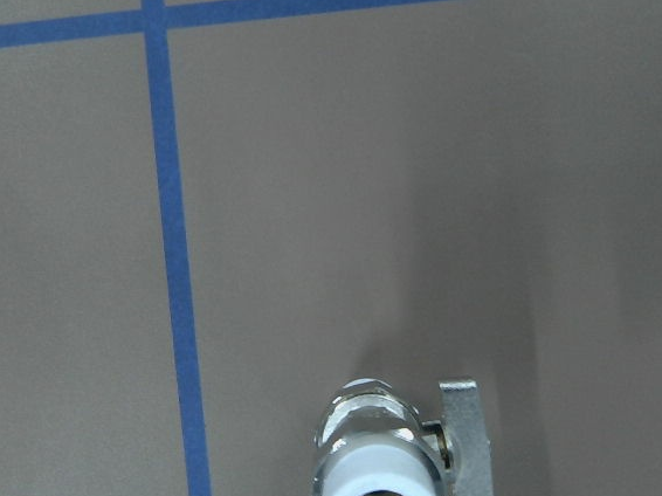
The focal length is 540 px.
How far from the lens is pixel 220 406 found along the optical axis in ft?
0.81

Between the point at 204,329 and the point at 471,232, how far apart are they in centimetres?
12.7

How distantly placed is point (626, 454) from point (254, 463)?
16.7cm

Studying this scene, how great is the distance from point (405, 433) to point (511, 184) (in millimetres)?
124

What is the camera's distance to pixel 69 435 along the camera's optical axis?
249mm

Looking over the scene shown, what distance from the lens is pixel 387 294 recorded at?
0.24 meters

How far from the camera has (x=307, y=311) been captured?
0.24 m

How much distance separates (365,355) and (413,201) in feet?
0.23

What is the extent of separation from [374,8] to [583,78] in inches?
3.79

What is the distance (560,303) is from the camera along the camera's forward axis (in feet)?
0.79

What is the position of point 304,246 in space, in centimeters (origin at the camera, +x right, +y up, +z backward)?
(-1.2, 0.1, -24.3)

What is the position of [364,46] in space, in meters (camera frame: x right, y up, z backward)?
(0.015, 0.089, -0.238)

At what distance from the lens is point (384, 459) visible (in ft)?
0.51

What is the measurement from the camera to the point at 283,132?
0.24 metres

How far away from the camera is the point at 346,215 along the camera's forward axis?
24.1cm

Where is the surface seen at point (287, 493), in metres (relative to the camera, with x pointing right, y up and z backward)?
(-0.020, -0.111, -0.247)

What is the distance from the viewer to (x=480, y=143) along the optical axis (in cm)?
23.8

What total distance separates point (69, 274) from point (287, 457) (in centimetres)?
12.9
